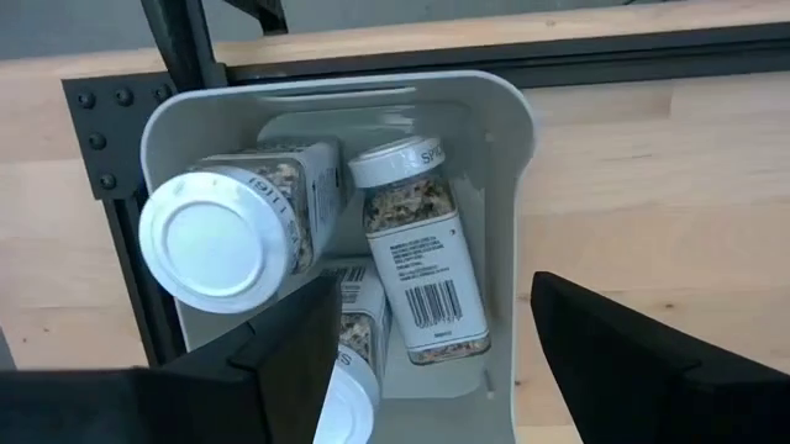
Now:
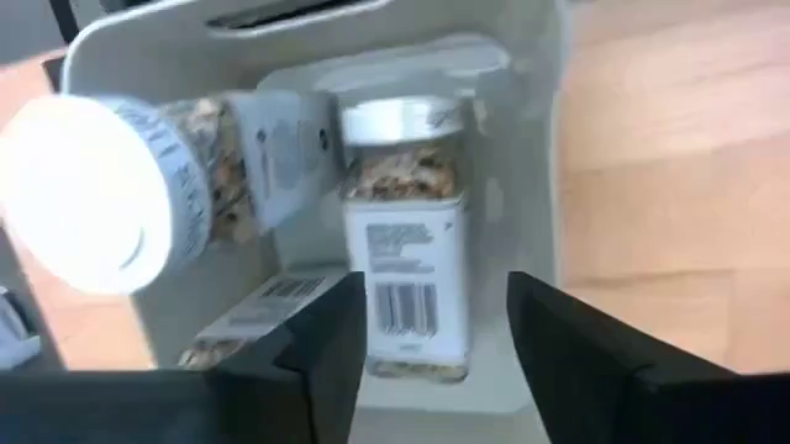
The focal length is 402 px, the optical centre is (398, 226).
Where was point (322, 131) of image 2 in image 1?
[337, 172]
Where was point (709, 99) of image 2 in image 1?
[613, 170]
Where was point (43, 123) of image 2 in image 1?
[201, 191]
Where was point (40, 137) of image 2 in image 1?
[196, 199]
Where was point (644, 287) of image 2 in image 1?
hidden
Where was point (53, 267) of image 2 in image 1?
[186, 290]
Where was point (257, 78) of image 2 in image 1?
[275, 119]
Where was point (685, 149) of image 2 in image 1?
[598, 202]
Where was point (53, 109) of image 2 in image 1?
[210, 181]
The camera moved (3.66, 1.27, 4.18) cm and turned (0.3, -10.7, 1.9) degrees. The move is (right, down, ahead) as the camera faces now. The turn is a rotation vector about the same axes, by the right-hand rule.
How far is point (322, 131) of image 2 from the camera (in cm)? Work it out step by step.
Match in image 1: (337, 172)
Lens distortion: small
Corrected for the turn = (337, 172) rotated by (-0.3, 10.7, -1.9) degrees = (411, 176)
Shift in x = 411 - 322 = 89 px
Pixels from centre = 411 - 398 = 13 px
Depth = (focal length · move right - pixels from centre · move ahead) / shift = (402 · 3.66 - 13 · 4.18) / 89 = (1471.32 - 54.34) / 89 = 1416.98 / 89 = 15.9 cm
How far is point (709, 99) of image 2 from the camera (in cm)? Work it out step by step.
Match in image 1: (613, 170)
Lens distortion: small
Corrected for the turn = (613, 170) rotated by (-0.3, 10.7, -1.9) degrees = (719, 156)
Shift in y = 156 - 99 = 57 px
Pixels from centre = 156 - 226 = -70 px
Depth = (focal length · move down - pixels from centre · move ahead) / shift = (402 · 1.27 - (-70) · 4.18) / 57 = (510.54 - (-292.6)) / 57 = 803.14 / 57 = 14.1 cm
